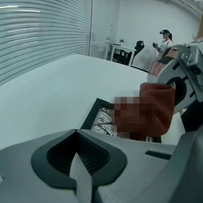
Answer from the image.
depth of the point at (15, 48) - 138 mm
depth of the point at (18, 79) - 179 mm
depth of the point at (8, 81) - 156 mm
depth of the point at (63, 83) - 231 mm
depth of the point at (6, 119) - 90 mm
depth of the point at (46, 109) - 148 mm
